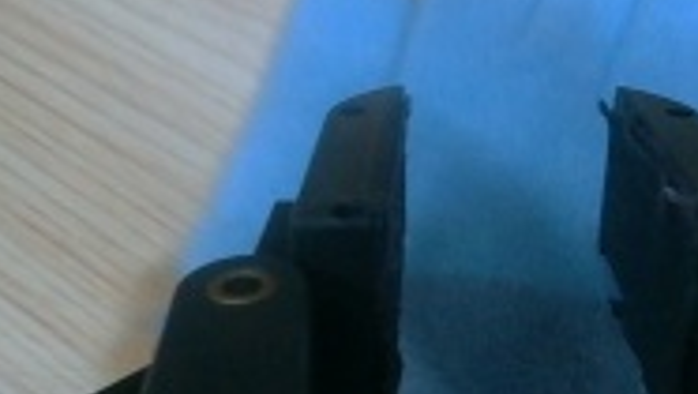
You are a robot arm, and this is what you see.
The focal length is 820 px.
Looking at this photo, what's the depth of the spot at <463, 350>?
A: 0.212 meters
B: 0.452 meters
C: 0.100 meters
C

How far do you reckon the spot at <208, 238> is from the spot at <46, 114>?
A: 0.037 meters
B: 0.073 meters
A

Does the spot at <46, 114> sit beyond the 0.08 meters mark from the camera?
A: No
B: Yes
B

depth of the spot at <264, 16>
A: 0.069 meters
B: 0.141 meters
B

